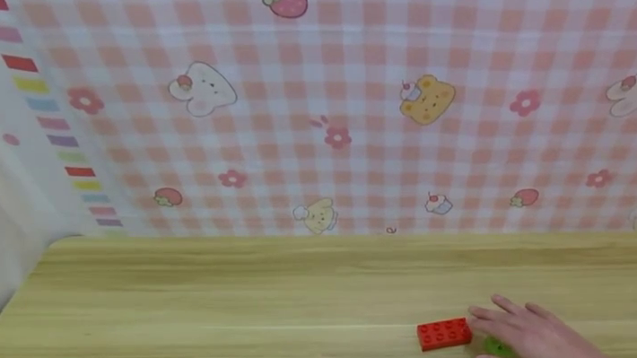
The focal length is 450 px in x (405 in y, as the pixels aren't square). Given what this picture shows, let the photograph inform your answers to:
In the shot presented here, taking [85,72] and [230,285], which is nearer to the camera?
[85,72]

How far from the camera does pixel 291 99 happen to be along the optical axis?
0.571 m

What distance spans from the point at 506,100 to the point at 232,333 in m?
0.466

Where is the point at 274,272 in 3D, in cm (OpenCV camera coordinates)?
(-6.2, 14.8, 64.5)

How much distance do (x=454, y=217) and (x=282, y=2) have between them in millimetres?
385

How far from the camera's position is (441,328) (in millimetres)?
525

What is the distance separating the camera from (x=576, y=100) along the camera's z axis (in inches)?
20.19

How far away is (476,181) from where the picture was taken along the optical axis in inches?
23.82

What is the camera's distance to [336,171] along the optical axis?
630 millimetres

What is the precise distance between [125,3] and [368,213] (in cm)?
39.1

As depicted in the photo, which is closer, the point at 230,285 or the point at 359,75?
the point at 359,75

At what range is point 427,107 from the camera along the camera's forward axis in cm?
54.6

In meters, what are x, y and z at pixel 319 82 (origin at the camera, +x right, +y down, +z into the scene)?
(0.004, -0.125, 0.552)

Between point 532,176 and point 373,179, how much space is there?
0.223 metres

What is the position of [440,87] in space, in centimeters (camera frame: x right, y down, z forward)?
(14.3, -12.0, 52.9)

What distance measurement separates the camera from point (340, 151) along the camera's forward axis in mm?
610

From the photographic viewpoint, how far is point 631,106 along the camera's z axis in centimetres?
50.9

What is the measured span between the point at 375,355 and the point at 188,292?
0.900ft

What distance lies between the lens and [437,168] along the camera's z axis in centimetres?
60.0

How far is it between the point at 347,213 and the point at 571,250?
34.2cm
